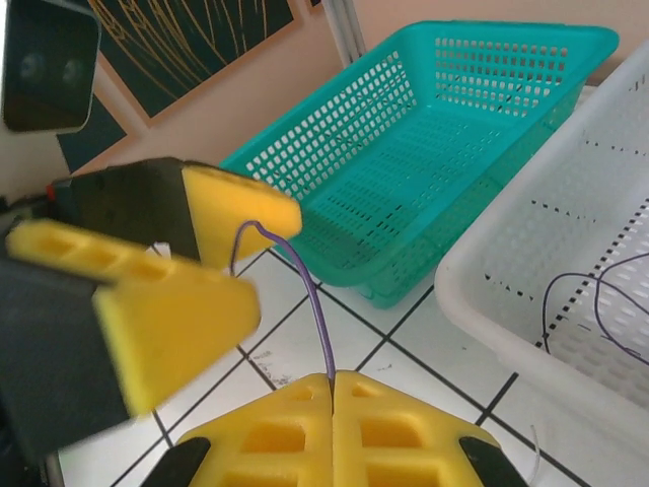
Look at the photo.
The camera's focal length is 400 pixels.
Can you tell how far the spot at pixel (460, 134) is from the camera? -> 0.495 meters
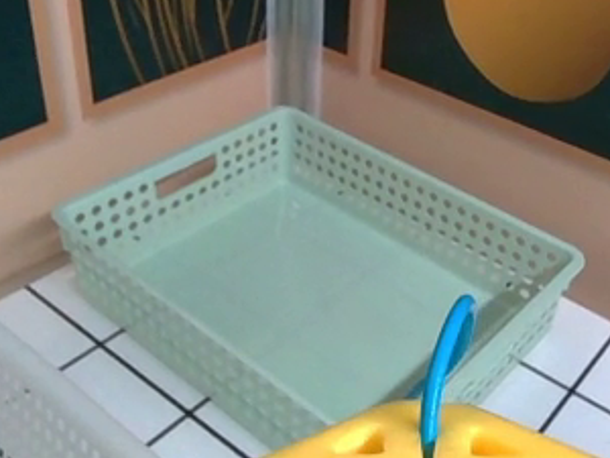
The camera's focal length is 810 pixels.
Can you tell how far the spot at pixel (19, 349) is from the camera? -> 0.495 meters
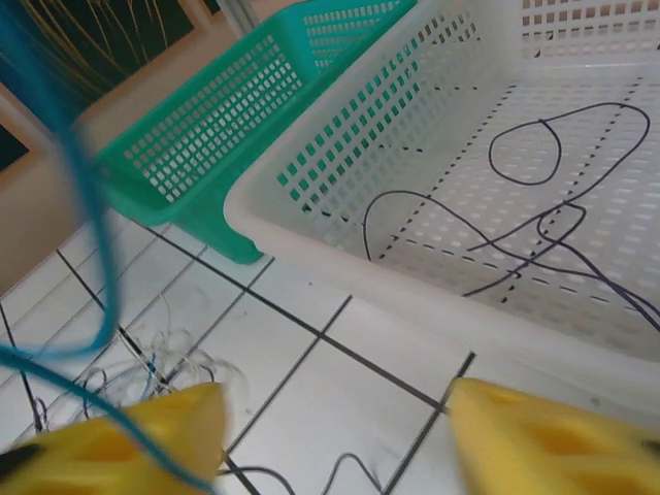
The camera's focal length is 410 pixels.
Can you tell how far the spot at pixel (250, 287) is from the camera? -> 0.361 meters
